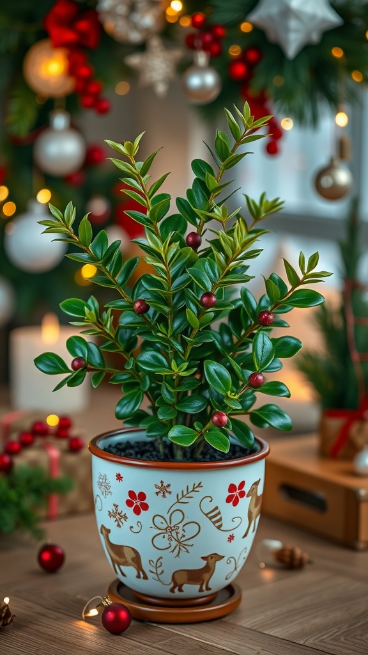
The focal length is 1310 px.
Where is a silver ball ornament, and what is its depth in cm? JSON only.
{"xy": [32, 241], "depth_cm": 162.9}
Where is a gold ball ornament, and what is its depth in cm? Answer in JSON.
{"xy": [48, 70], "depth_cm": 151.5}
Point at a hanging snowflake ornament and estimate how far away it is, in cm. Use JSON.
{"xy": [155, 64], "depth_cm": 148.9}
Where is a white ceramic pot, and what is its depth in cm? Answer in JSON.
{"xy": [176, 519], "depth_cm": 107.1}
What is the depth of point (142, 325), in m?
1.079
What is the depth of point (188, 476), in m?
1.067
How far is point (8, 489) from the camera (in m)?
1.284
